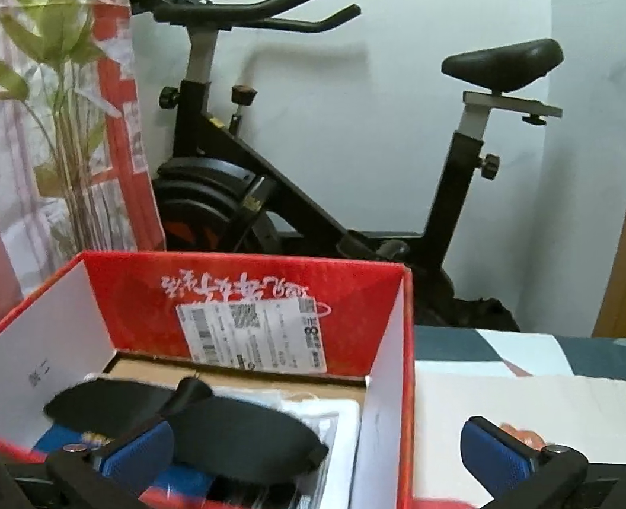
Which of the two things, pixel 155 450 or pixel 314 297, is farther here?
pixel 314 297

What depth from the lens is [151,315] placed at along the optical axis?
397mm

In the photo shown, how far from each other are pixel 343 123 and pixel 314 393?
89.4cm

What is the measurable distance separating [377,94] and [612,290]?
74.2 cm

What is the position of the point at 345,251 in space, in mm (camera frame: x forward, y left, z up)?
(777, -56, 6)

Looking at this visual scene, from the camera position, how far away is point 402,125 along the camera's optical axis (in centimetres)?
110.5

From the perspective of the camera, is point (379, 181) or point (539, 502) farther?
point (379, 181)

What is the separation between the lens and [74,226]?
672mm

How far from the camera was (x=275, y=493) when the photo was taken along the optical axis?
0.816 ft

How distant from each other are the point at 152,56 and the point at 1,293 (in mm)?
844

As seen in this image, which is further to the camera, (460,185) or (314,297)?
(460,185)

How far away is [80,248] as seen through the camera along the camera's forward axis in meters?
0.690

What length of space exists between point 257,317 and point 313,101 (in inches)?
34.82

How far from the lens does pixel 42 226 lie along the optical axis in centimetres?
60.3

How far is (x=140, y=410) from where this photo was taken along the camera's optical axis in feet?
1.004

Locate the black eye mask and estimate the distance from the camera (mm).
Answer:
[196, 429], 274 mm

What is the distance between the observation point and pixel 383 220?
1211mm

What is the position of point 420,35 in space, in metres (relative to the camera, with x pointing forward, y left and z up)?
(1.005, -0.264, 0.561)

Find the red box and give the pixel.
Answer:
(386, 376)
